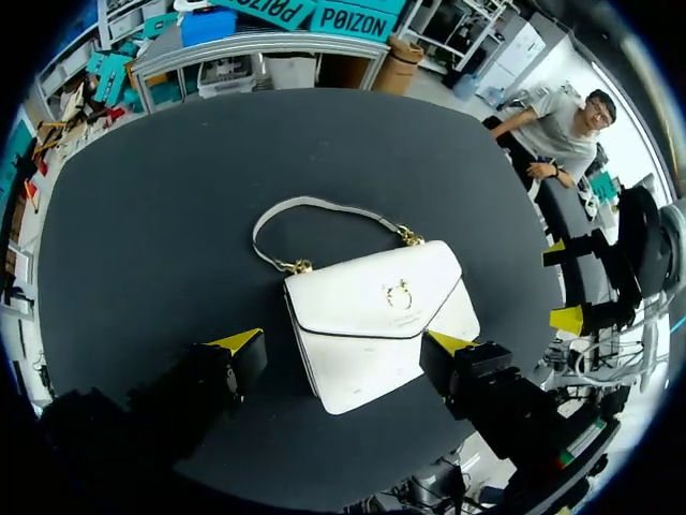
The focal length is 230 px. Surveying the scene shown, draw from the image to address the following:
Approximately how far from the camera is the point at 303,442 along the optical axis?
19.0 centimetres

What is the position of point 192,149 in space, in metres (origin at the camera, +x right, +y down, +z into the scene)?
(-0.226, -0.160, 0.260)

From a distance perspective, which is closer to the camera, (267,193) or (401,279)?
(401,279)

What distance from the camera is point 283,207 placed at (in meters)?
0.27

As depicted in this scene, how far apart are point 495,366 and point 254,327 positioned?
22.0 cm

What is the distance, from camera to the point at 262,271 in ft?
0.79

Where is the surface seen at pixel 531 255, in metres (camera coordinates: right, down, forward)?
(0.450, 0.000, 0.404)

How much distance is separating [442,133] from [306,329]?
0.50 meters

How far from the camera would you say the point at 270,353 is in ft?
0.71

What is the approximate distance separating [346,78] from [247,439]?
1.54 metres

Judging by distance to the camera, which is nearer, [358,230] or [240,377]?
[240,377]

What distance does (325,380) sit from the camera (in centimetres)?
17.3

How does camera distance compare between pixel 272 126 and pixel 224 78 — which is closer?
pixel 272 126

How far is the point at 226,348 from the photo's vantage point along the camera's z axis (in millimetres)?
75

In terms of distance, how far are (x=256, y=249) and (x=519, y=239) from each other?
0.53 metres

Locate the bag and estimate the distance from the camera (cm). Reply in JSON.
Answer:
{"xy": [381, 334], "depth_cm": 19.5}

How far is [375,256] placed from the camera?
22.7 centimetres

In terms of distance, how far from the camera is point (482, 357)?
0.220ft
